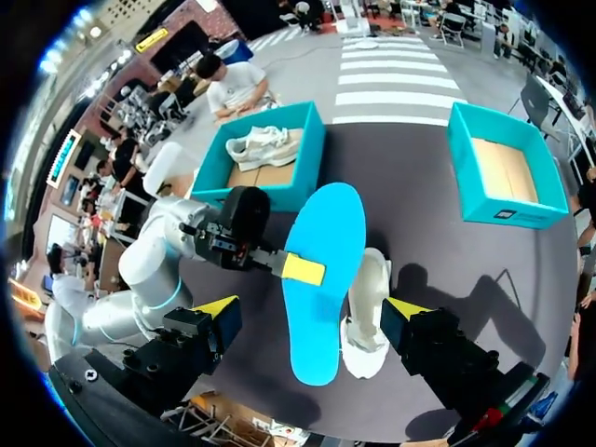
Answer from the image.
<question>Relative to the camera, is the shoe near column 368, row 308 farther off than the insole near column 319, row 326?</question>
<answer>yes</answer>
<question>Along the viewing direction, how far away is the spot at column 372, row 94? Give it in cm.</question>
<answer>159.6 cm</answer>
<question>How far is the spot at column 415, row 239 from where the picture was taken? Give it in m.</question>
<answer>0.424 m</answer>
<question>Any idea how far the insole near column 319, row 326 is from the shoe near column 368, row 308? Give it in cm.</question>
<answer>18.4 cm</answer>
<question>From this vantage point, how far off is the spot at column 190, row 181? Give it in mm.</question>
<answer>2050 mm</answer>
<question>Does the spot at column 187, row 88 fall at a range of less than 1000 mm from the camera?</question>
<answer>no</answer>
